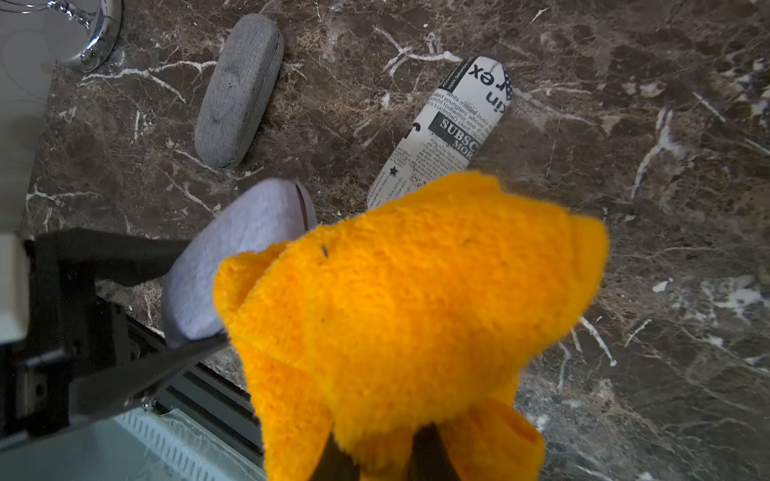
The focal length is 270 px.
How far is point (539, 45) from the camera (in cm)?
24.1
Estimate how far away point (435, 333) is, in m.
0.066
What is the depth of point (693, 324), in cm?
20.6
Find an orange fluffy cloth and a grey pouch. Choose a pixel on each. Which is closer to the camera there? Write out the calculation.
Orange fluffy cloth: at (389, 319), depth: about 6.6 cm
Grey pouch: at (244, 75), depth: about 28.7 cm
Depths: 6.6 < 28.7
Closer: orange fluffy cloth
